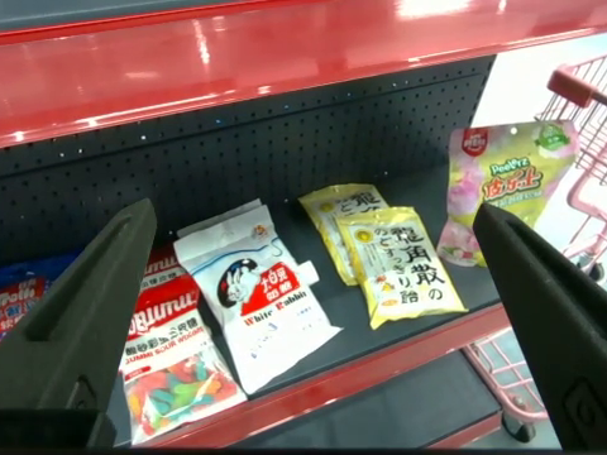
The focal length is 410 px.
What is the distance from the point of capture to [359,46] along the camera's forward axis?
0.653 feet

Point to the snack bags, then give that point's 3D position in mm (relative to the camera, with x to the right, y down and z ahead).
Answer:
(261,303), at (-54, 97, 515)

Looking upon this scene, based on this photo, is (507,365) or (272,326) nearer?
(272,326)

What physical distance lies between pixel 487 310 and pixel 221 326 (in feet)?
1.19

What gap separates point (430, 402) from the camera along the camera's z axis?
2.870 ft

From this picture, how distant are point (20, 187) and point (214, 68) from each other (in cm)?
43.9

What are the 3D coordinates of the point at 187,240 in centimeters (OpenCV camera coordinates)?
(-15.5, 1.9, 54.7)

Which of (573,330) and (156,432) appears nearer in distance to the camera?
(573,330)

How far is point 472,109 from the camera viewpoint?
0.74 meters

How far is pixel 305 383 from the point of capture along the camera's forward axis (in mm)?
495

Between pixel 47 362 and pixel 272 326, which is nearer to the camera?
pixel 47 362

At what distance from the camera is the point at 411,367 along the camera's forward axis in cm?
56.9

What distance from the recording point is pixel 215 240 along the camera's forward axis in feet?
1.84

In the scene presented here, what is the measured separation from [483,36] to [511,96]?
624 mm

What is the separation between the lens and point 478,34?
0.22 metres

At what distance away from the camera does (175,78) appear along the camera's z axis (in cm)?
17.4

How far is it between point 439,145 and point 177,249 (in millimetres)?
499

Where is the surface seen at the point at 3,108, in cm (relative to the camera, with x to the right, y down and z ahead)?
(-11.6, -4.6, 15.5)
